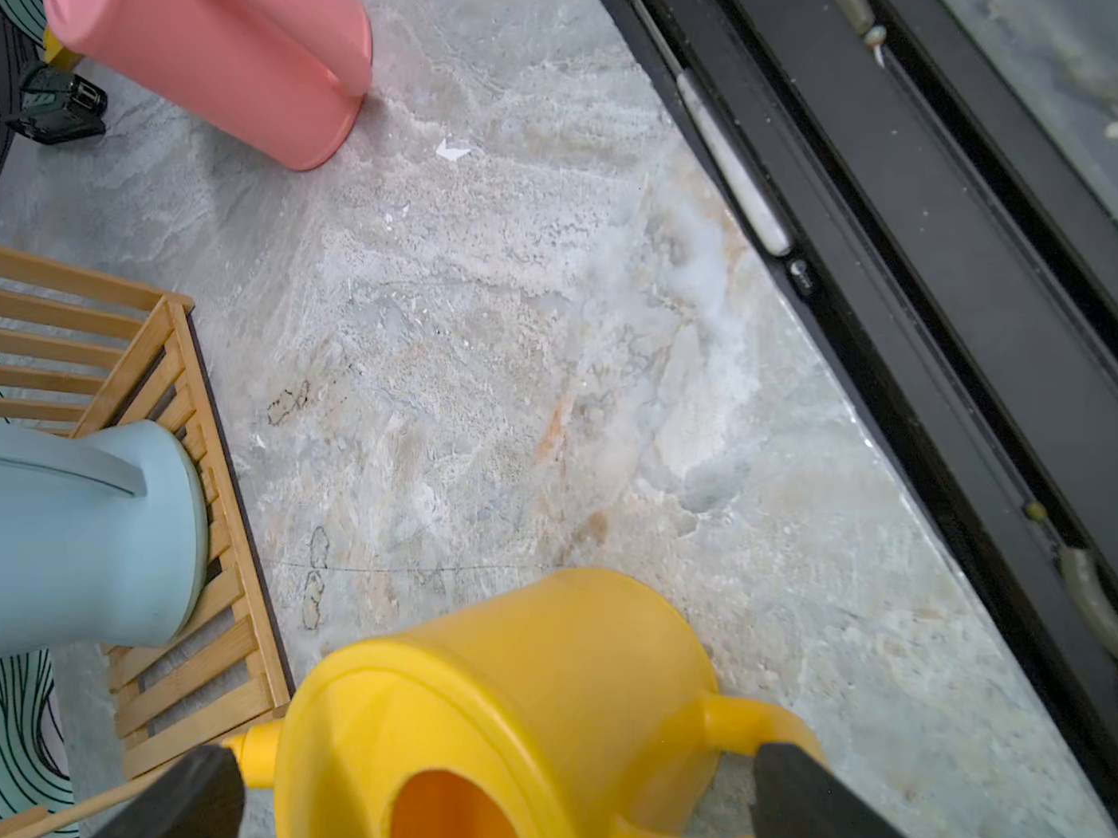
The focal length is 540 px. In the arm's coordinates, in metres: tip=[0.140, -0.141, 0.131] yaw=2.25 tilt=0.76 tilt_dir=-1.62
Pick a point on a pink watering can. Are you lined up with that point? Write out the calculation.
Pink watering can: at (255, 51)
Where the gripper would land, going straight down: (539, 734)
Offset right in the picture: about -0.178 m
Offset up in the picture: about 0.233 m
Picture right, in the arm's axes = (cos(yaw), sin(yaw)) = (cos(2.25), sin(2.25)) = (-0.628, 0.778)
Picture up, in the arm's axes = (-sin(yaw), cos(yaw)) = (-0.778, -0.628)
Move = offset right * picture right + offset up * picture up = -0.178 * (-0.628, 0.778) + 0.233 * (-0.778, -0.628) = (-0.069, -0.285) m
Goal = tip + move = (0.140, -0.141) + (-0.069, -0.285) = (0.071, -0.426) m
Distance to move = sqrt((-0.069)^2 + (-0.285)^2) = 0.293 m
Lined up (within 0.02 m)? 0.293 >= 0.02, so no
